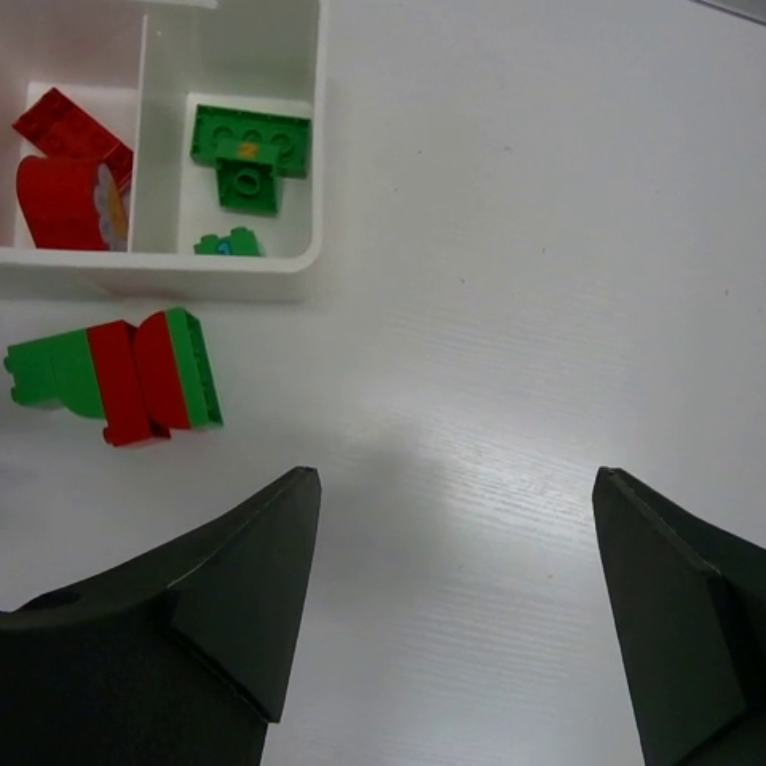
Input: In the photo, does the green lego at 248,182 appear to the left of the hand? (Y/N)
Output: Y
